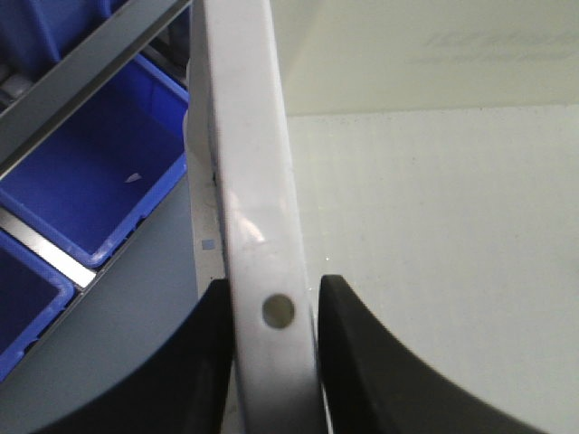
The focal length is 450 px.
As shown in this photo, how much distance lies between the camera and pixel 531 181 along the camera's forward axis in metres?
0.353

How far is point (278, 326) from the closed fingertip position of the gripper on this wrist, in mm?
35

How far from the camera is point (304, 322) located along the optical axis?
86mm

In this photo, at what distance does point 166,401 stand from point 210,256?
13.4cm

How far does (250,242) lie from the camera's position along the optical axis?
8.9 centimetres

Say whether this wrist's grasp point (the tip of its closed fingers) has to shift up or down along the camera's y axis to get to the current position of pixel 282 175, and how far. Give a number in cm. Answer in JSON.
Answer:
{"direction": "up", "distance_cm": 3.4}

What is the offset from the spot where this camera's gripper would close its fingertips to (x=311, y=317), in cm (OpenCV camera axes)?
(0.6, -0.6, -3.3)

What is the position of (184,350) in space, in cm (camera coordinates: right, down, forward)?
(-1.7, 2.8, 8.1)

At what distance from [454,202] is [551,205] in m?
0.081

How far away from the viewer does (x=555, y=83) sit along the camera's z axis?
0.351m

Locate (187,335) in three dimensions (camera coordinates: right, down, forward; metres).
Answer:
(-0.017, 0.027, 0.086)

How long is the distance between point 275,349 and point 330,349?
21 millimetres

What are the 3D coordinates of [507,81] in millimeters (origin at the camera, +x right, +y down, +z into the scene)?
(171, -85, 334)

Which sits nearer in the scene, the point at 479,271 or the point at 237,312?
the point at 237,312

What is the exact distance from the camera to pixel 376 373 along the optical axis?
0.241 ft

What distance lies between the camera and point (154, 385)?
0.230ft

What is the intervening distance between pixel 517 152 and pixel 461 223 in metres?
0.090

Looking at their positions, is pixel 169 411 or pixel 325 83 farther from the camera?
pixel 325 83

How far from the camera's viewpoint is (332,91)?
0.304m

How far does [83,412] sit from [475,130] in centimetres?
36.2

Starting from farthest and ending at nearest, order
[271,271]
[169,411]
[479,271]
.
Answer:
[479,271]
[271,271]
[169,411]

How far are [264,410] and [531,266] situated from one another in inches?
12.10

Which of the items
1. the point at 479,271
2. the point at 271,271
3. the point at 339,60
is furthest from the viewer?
the point at 479,271

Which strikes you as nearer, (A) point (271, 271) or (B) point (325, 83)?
(A) point (271, 271)

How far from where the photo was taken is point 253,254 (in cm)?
8.9

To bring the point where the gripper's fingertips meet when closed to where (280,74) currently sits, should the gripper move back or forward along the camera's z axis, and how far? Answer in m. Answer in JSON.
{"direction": "forward", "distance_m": 0.149}

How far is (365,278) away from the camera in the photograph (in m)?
0.295
